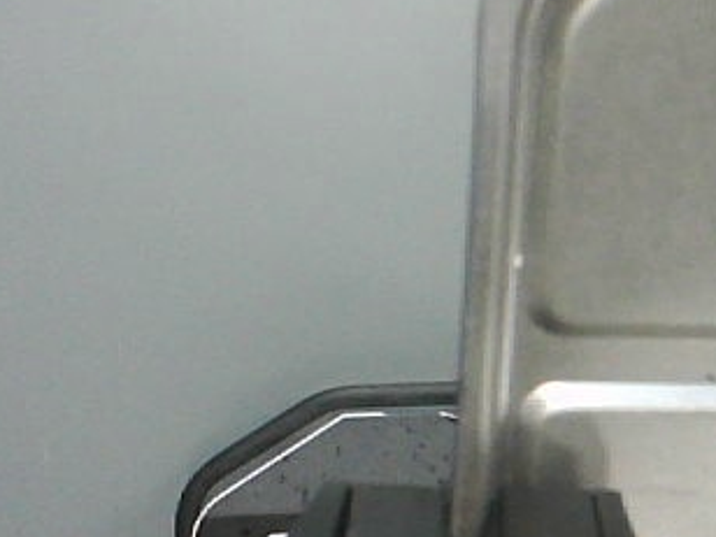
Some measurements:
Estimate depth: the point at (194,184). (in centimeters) about 92.7 centimeters
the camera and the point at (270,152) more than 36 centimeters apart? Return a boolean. true
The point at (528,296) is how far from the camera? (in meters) about 0.135 meters
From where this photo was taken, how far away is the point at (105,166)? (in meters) about 0.938 meters
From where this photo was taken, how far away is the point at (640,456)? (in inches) about 5.3 inches
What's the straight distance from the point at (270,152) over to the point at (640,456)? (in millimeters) about 767 millimeters
